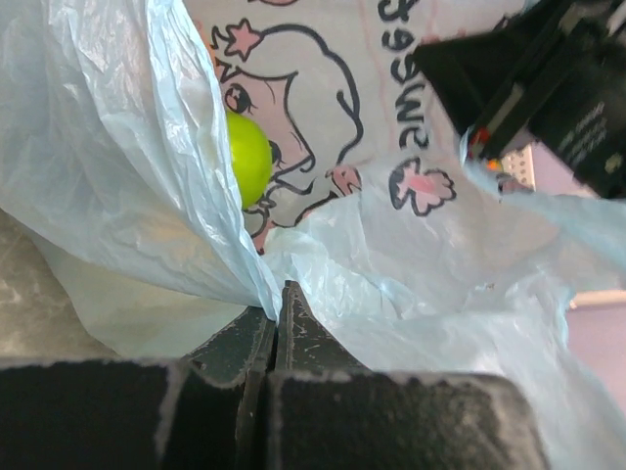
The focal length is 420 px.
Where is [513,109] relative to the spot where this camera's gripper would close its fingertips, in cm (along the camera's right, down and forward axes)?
(11.0, -8.2, 6.5)

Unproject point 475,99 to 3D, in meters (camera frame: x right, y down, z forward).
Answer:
(0.091, -0.076, 0.238)

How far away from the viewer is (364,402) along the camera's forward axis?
32 millimetres

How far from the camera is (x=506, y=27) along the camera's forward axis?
21.2 centimetres

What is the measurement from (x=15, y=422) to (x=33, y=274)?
27.8 centimetres

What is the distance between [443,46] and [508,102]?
2.13 inches

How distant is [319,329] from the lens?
96 millimetres

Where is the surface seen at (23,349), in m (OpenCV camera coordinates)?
(-0.176, 0.069, 0.249)

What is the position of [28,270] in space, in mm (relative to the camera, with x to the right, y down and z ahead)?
(-179, 23, 259)

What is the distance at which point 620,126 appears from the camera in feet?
0.62

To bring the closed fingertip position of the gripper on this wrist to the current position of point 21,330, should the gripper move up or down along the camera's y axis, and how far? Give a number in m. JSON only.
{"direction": "down", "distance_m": 0.040}

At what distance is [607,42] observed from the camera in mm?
185

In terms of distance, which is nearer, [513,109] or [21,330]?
[513,109]

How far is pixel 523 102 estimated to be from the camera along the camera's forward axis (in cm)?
21.0

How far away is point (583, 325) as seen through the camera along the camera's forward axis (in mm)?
800

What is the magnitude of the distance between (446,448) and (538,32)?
0.23 meters

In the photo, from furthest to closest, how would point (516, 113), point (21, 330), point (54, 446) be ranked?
point (21, 330) → point (516, 113) → point (54, 446)

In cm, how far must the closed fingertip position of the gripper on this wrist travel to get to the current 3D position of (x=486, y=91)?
16.6

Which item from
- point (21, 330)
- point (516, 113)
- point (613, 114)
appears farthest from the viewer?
point (21, 330)

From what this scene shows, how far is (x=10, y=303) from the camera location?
24.9 centimetres

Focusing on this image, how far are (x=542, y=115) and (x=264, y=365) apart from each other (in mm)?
201

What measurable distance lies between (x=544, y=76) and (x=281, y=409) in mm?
218

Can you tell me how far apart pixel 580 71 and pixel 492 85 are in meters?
0.04

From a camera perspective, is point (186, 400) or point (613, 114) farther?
point (613, 114)

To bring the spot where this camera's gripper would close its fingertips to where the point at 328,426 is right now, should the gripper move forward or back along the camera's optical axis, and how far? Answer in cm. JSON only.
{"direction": "back", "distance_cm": 11.8}

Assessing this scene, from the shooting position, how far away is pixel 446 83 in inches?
9.72
